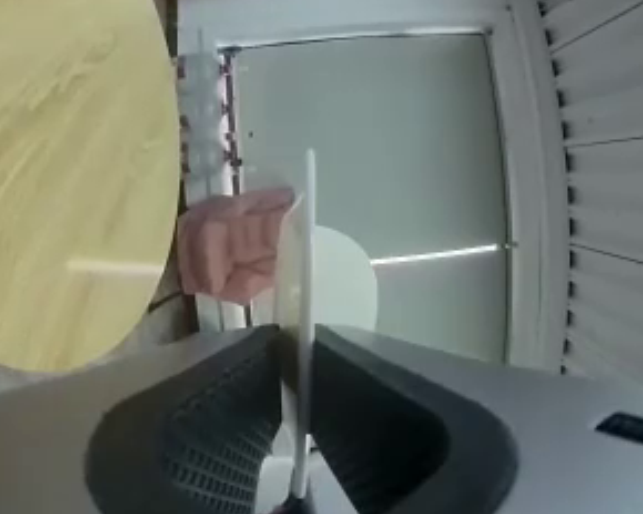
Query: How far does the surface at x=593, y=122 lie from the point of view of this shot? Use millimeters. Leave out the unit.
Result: 1623
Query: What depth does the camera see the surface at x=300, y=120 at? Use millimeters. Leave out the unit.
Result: 2029
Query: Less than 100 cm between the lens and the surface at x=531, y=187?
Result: no
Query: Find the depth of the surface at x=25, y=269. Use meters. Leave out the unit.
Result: 0.229
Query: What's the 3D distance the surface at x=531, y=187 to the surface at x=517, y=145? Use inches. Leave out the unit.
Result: 12.0
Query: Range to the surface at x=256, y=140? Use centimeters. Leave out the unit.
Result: 203.9
